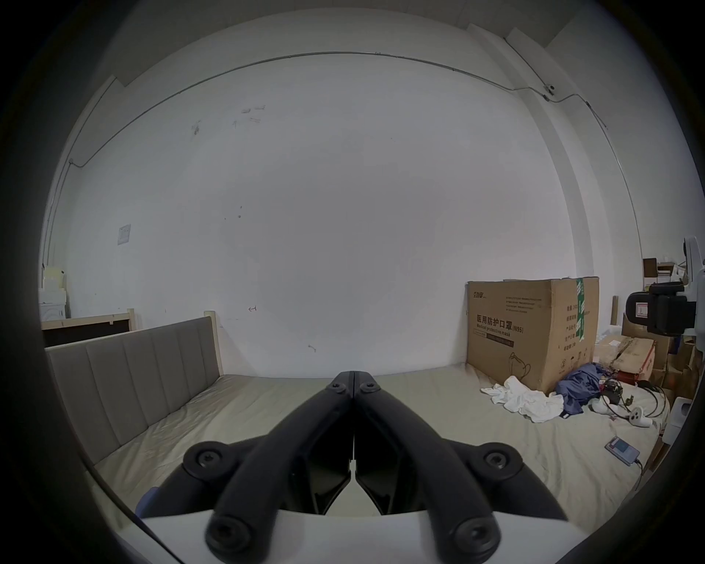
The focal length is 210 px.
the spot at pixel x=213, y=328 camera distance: 1021mm
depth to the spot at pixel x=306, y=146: 1110mm
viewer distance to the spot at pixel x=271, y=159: 1100mm
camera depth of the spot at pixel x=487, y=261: 1144mm
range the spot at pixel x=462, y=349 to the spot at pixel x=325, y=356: 826mm
